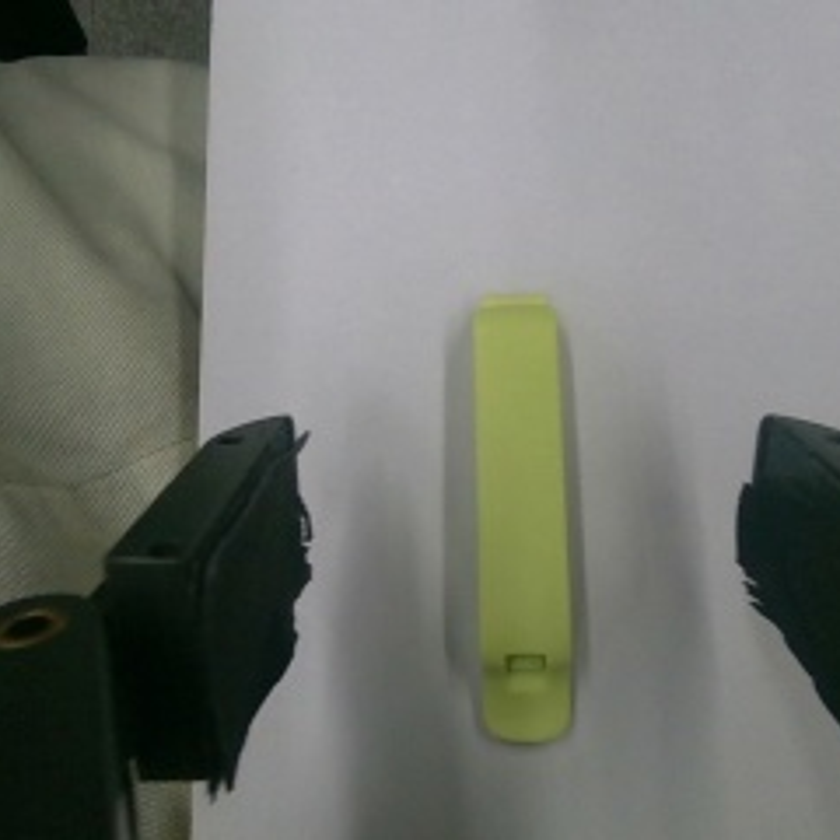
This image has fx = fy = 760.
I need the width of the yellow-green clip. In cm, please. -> 1.3 centimetres.
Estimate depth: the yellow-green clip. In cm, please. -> 11.2 centimetres.
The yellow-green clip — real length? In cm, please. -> 6.8 centimetres.
